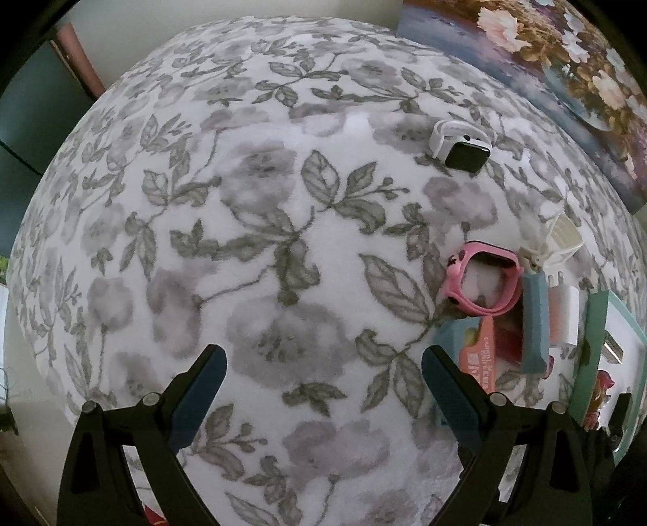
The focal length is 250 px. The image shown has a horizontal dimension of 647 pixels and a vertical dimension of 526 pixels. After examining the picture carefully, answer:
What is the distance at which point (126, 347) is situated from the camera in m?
0.140

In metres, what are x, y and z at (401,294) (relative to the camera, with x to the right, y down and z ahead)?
(0.049, 0.010, 0.149)

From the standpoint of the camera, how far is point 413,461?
124 mm

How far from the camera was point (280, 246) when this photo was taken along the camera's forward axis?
0.156 metres

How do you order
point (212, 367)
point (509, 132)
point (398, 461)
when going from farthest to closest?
point (509, 132) → point (398, 461) → point (212, 367)

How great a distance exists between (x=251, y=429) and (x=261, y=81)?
313 millimetres

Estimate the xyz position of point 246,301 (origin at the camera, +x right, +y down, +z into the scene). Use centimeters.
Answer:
(-4.7, 1.5, 14.9)

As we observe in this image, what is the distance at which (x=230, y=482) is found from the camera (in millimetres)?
120

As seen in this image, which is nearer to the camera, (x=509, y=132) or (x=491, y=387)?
(x=491, y=387)

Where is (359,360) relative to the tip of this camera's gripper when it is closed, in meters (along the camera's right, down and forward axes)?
(0.022, 0.014, 0.010)

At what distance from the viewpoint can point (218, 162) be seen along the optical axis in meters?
0.171

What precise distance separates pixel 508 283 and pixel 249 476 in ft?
0.744

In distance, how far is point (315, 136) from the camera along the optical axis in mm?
174

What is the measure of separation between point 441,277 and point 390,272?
0.118 ft

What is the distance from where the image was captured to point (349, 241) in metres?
0.157

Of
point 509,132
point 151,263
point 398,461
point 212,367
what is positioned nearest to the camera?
point 212,367

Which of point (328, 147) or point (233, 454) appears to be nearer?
point (233, 454)

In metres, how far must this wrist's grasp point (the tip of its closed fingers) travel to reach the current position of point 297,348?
0.020

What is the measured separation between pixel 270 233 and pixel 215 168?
0.255ft

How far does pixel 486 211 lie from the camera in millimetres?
162

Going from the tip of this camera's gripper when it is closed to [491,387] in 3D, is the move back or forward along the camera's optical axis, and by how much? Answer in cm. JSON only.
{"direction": "back", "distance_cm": 2.0}

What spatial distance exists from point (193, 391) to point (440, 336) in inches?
5.39

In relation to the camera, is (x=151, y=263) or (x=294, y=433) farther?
(x=151, y=263)

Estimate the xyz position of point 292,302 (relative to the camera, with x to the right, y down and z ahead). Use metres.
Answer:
(-0.018, 0.015, 0.149)

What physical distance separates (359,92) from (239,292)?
214 millimetres

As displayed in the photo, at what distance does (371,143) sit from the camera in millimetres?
174

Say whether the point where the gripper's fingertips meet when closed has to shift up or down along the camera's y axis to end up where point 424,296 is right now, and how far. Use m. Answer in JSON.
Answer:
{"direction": "up", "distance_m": 0.023}
